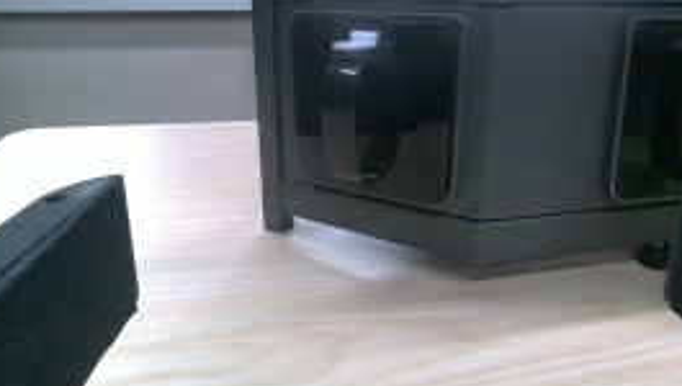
**depth of the surface at x=449, y=263
Report lengths in centimeters.**
24.8

**Between the surface at x=222, y=168 and the surface at x=588, y=119, which is at greater depth?**
surface at x=222, y=168

**Does the camera see the surface at x=142, y=165 from a shorter distance than the surface at x=436, y=101? Return a boolean.**
false

**How much distance separates the camera from the surface at x=377, y=320? Report lengths in centimeters.**
20.5

